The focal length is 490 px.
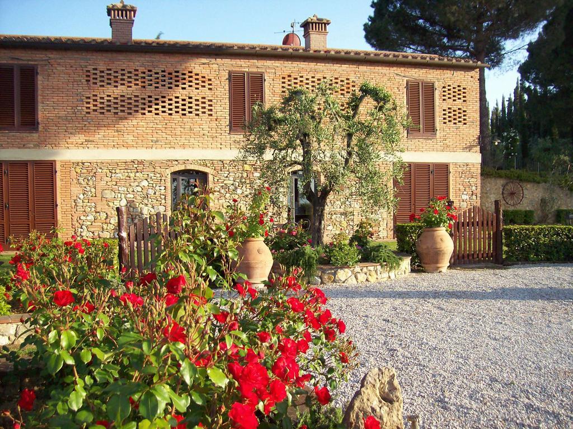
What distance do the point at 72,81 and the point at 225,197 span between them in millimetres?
4852

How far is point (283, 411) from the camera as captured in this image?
1.87 metres

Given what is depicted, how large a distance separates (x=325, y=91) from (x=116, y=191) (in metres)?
6.86

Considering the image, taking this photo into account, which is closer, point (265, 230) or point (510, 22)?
point (265, 230)

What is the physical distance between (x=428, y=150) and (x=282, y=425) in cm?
1350

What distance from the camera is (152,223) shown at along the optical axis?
284 cm

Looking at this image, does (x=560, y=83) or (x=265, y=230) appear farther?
(x=560, y=83)

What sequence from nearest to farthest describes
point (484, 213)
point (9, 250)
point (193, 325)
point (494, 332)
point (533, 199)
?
point (193, 325) → point (494, 332) → point (484, 213) → point (9, 250) → point (533, 199)

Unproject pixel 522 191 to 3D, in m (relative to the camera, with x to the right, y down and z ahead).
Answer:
(8.90, -0.89, 18.48)

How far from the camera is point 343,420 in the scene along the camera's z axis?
2.27 m

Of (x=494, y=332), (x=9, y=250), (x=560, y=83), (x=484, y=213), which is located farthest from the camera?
(x=560, y=83)

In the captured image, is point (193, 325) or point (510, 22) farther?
point (510, 22)

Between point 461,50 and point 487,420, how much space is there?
1981 centimetres

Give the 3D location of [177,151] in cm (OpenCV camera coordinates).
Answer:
(-286, -165, 1288)

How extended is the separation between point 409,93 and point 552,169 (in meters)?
9.10

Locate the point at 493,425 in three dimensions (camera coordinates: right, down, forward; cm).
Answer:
(123, 125, 291)

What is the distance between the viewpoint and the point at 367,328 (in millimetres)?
5125

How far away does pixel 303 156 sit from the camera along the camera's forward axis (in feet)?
27.4

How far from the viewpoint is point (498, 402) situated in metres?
3.21

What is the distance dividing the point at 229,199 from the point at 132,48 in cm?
456

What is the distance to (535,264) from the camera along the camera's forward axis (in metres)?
9.70

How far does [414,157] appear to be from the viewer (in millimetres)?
14398

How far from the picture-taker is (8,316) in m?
4.47
